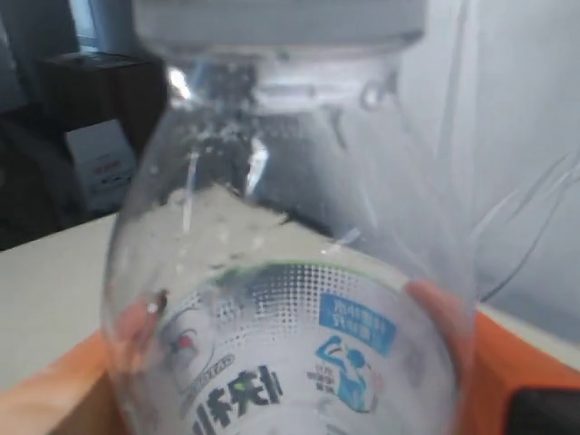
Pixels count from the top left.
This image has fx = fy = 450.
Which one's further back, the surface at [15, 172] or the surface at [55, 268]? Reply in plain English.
The surface at [15, 172], I'd say.
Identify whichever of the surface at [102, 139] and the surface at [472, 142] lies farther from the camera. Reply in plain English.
The surface at [102, 139] is deeper.
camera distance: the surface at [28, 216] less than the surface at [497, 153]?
no
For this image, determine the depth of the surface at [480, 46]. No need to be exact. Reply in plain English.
About 54 centimetres from the camera.
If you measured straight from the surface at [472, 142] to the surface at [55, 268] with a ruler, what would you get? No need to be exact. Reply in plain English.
About 64 centimetres apart.
